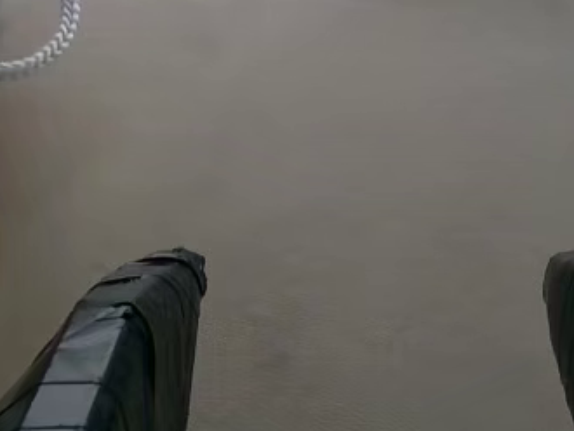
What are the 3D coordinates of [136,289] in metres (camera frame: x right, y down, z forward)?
(-0.017, 0.008, 0.079)

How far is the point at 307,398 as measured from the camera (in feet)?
0.412

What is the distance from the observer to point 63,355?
0.221 ft

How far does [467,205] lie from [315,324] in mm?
41

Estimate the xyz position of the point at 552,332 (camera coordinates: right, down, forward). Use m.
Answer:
(0.039, 0.017, 0.101)

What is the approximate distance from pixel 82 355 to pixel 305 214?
8.7cm

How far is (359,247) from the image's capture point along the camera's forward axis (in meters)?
0.143

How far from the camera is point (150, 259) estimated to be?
97 millimetres

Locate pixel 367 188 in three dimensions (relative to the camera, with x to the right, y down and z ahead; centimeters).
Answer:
(1.7, -0.6, 15.2)

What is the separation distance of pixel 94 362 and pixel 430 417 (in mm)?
70

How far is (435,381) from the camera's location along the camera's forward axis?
0.400 ft

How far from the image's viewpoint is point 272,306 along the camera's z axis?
0.138 m

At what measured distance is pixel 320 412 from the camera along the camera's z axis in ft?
0.405

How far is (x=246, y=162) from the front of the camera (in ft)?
0.525

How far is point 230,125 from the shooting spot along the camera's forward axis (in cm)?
16.7
